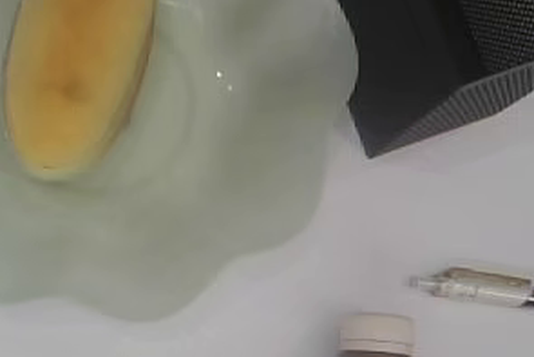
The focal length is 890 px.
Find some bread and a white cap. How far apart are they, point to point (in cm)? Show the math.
Bread: at (80, 38), depth ≈ 36.0 cm
White cap: at (370, 332), depth ≈ 38.6 cm
Offset in the image plane ≈ 17.2 cm
Depth offset = 38.6 − 36.0 = 2.6 cm
Straight-line distance = √(offset in the image plane² + depth offset²) = √(17.2² + 2.6²) = 17.4 cm
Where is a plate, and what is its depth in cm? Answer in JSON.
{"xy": [214, 174], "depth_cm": 42.1}
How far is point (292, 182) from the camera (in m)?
0.384
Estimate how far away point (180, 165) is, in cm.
42.3
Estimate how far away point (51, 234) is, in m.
0.408
